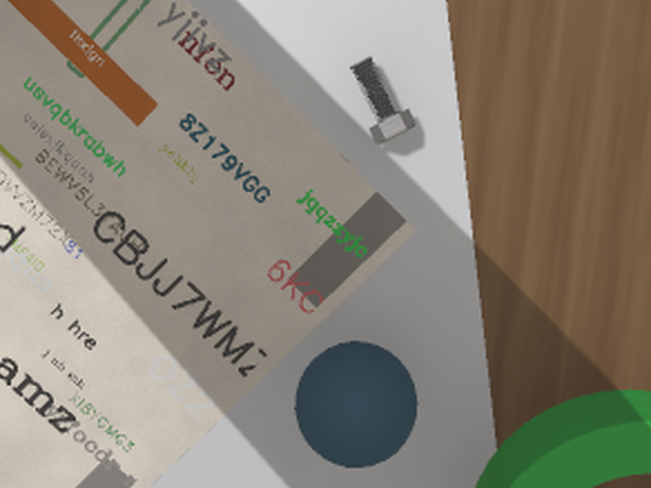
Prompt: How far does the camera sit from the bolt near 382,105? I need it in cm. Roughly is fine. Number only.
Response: 21

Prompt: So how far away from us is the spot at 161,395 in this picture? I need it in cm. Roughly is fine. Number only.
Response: 24

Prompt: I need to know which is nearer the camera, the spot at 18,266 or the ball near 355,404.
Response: ball near 355,404

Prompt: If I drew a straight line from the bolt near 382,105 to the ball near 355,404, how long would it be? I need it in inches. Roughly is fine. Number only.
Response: 4

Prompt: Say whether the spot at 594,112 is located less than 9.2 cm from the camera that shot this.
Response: No

